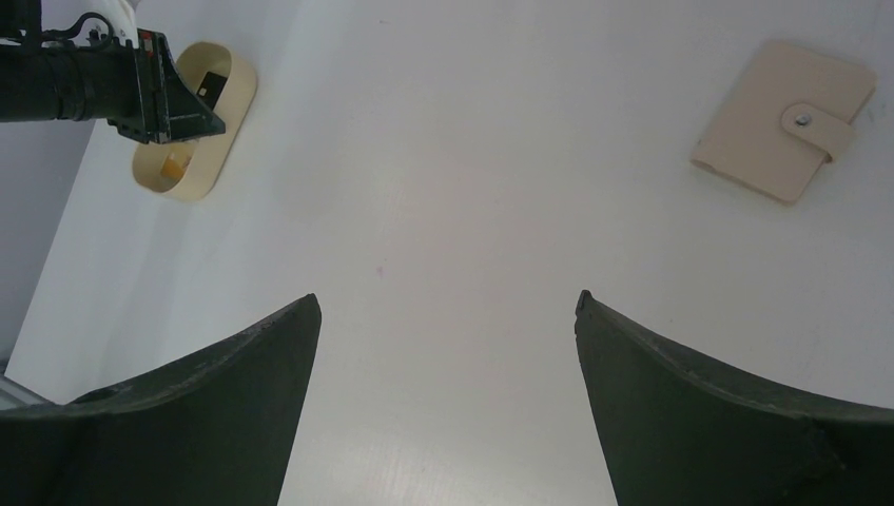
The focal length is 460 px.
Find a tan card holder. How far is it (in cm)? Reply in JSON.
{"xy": [780, 131], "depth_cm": 32.8}
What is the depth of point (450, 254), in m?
0.413
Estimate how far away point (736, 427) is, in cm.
6.6
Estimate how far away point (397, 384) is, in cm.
40.7
